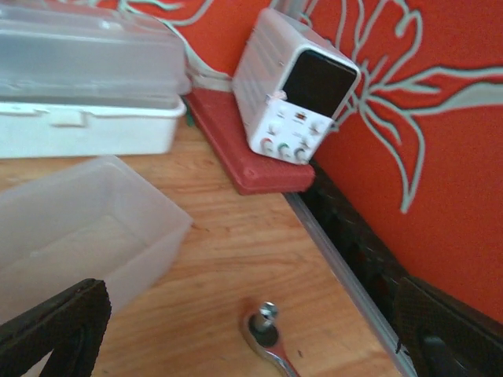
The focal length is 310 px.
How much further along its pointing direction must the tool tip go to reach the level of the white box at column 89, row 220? Roughly 17.9 cm.
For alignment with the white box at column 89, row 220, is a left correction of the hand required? Yes.
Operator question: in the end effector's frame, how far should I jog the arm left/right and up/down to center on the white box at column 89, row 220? Left 16.1 cm; down 9.2 cm.
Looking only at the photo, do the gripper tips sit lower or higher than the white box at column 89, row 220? Lower.
